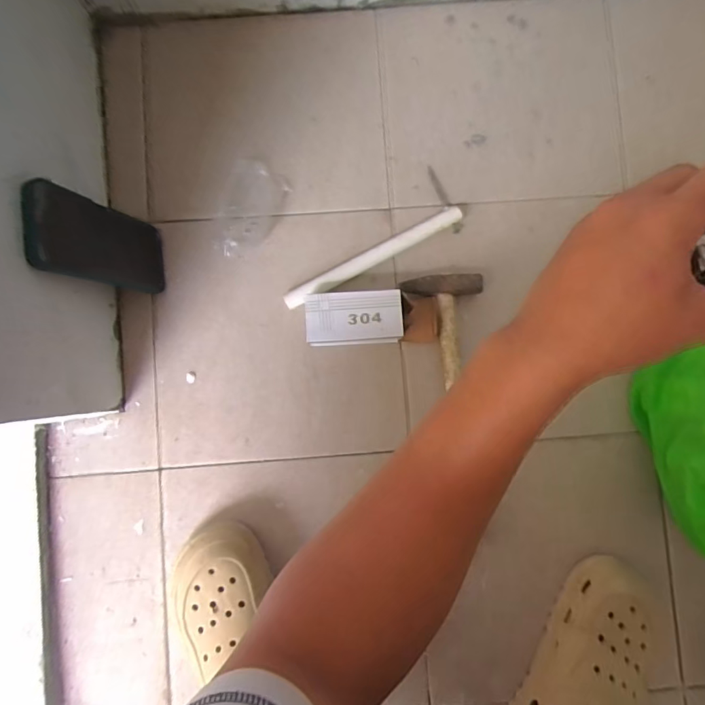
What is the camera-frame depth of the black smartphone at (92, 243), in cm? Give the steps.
Edge pixels: (21, 220), (163, 252)
Real size parallel to the image plane ≈ 15.1 cm
Apparent size = √((163 − 21)² + (252 − 220)²) = 146 px
Focal length ≈ 470 px
Distance from the camera = focal length × real size ÷ apparent size = 470 × 15.1 ÷ 146 = 48.6 cm
